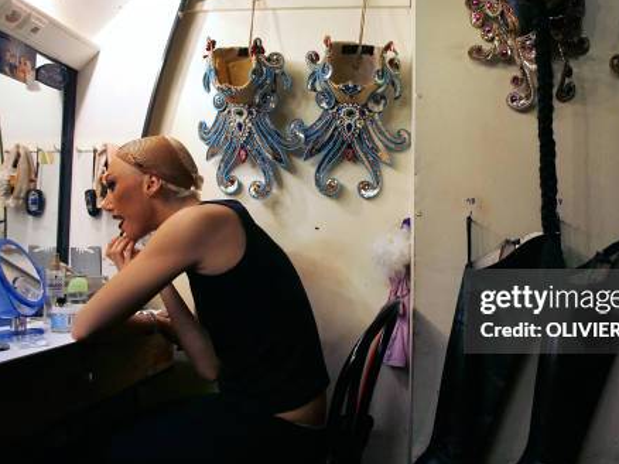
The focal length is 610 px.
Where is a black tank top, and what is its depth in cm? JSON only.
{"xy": [260, 324], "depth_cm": 143.8}
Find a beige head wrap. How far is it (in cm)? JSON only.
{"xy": [163, 160], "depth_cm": 160.4}
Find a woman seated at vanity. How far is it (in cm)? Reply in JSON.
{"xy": [211, 334], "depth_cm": 152.9}
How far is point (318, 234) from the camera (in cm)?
232.3
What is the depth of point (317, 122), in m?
2.288
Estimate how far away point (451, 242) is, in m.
1.891
